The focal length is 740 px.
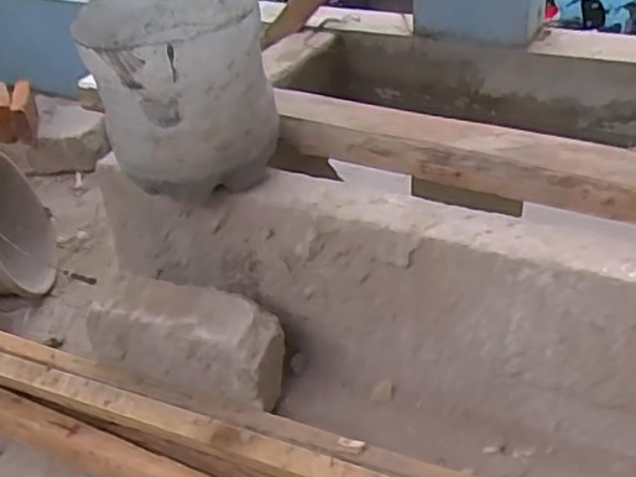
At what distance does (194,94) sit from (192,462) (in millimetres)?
524

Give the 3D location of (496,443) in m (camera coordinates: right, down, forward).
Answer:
(0.260, 0.298, 1.062)

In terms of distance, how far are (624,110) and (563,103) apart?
0.118 meters

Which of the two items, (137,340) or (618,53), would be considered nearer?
(137,340)

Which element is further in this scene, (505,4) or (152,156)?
(505,4)

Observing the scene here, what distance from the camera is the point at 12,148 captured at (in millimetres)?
1761

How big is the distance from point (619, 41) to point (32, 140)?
130.5 cm

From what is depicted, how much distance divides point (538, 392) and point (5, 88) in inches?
57.15

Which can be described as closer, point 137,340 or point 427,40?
point 137,340

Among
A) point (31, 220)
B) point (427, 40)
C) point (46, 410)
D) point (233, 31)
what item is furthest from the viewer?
point (427, 40)

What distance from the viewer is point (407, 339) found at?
107.5 centimetres

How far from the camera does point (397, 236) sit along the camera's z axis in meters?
0.981

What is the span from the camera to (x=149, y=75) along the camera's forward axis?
0.915m

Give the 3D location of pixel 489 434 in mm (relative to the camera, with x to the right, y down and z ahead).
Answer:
(250, 286, 1065)

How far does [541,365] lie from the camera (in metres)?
0.984

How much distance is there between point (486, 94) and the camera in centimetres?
157.9

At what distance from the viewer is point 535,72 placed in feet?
4.995

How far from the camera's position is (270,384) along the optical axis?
1079 millimetres

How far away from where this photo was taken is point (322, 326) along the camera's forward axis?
1.151 metres

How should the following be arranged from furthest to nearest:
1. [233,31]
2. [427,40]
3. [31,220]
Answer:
[427,40] > [31,220] > [233,31]

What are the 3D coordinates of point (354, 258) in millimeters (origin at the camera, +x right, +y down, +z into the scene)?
(51, 29, 1028)

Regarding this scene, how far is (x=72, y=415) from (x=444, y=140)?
660mm

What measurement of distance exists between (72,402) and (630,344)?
29.46 inches
